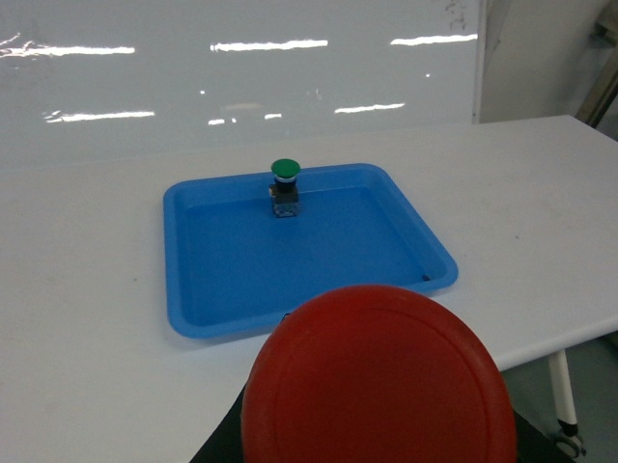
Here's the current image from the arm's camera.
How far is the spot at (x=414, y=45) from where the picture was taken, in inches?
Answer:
29.7 in
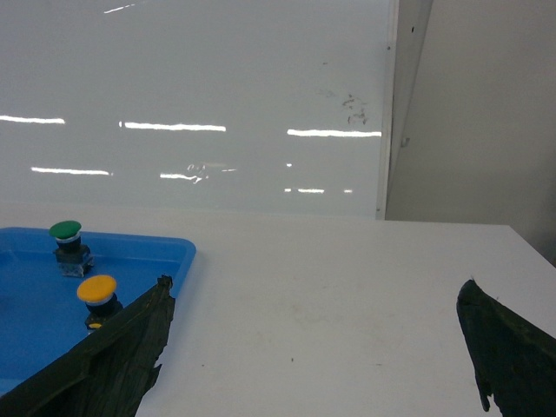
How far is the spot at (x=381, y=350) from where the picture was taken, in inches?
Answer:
16.4 in
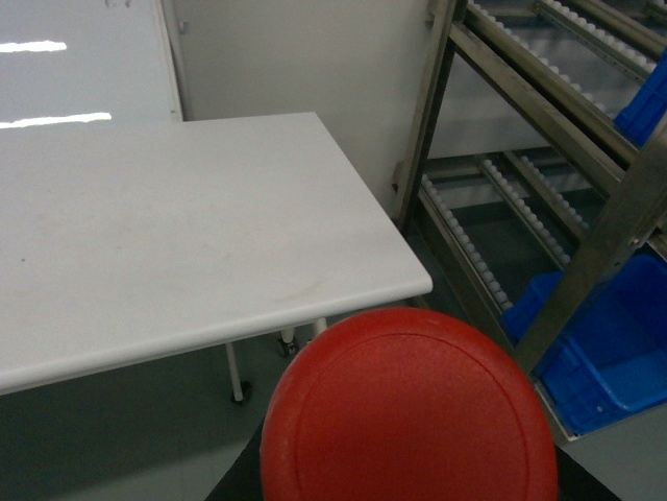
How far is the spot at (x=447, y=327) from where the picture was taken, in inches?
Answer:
2.7 in
